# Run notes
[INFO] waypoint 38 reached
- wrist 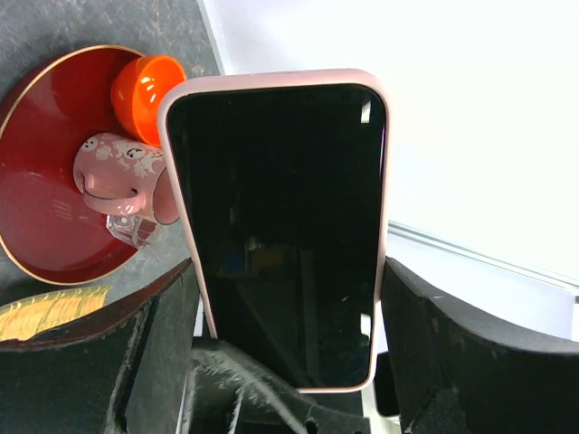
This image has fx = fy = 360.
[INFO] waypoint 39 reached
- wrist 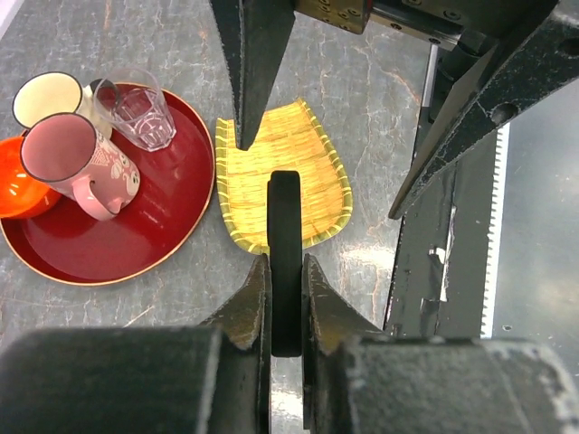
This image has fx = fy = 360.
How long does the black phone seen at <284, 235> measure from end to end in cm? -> 7.2 centimetres
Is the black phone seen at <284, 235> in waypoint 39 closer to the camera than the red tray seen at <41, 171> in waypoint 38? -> yep
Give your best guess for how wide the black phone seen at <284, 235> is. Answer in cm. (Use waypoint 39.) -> 1.1 centimetres
